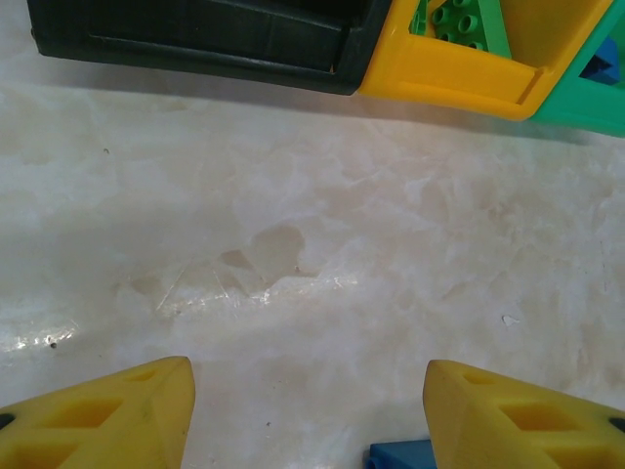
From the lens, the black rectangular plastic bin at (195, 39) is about 13.5 cm away.
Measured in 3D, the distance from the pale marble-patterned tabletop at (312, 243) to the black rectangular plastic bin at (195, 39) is 9.7 cm.
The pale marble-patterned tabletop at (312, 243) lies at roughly 18.4 cm from the camera.
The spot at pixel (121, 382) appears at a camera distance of 7.6 cm.
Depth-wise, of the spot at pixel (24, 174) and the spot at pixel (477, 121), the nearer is the spot at pixel (24, 174).
